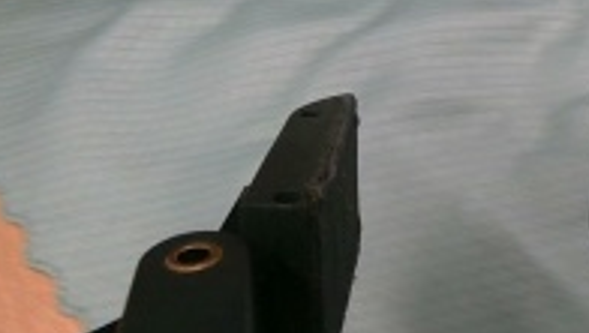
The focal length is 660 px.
Q1. how far away is point 4,229 from the camera in this shot
A rough figure will do.
A1. 152 mm.

Q2. how far away is point 404,286 from the camera in this shot
A rough figure will do.
A2. 123 mm.

Q3. how far away is point 286,205 from the camera in this shot
A rough figure will do.
A3. 72 mm.

Q4. how far away is point 100,178 from the camera in this shot
A rough figure will do.
A4. 154 mm.

